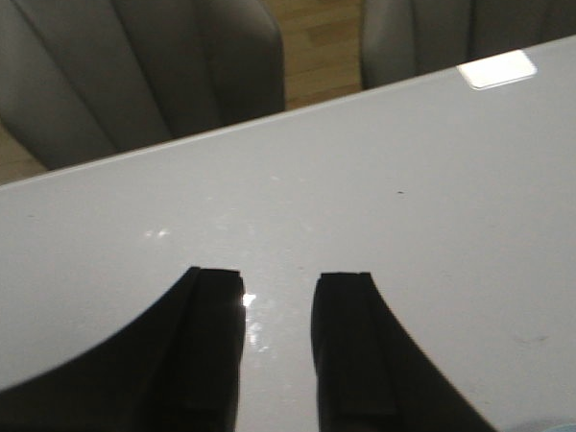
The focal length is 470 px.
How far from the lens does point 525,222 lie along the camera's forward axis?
561 millimetres

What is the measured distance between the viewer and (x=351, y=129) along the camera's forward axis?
0.661 m

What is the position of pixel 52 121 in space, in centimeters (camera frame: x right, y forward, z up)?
(-39.7, 79.2, 16.0)

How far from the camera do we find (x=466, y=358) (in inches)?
19.22

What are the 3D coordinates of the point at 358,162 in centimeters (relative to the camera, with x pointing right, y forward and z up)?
(9.5, 63.0, 7.2)

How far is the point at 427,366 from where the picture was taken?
0.082 metres

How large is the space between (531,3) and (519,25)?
3.9 cm

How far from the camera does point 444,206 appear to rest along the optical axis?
1.911ft

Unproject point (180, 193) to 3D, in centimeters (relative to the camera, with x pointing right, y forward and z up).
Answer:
(-14.4, 63.4, 3.1)

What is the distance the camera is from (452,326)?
0.506 metres

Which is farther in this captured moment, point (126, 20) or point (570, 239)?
point (126, 20)

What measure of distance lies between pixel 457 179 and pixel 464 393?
259 mm

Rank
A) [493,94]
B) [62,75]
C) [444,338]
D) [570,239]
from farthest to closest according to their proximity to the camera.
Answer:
[62,75] > [493,94] > [570,239] > [444,338]

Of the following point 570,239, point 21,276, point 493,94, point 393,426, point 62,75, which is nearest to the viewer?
point 393,426

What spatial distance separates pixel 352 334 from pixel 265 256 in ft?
1.584

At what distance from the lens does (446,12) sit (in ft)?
2.661

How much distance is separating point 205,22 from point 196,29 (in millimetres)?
25

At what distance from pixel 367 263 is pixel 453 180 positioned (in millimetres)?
164

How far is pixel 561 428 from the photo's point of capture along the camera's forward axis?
1.442ft

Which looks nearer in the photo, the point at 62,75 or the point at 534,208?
the point at 534,208

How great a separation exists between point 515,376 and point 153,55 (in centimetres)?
75.7

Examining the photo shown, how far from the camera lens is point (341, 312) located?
0.098 meters

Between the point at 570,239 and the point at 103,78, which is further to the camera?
the point at 103,78
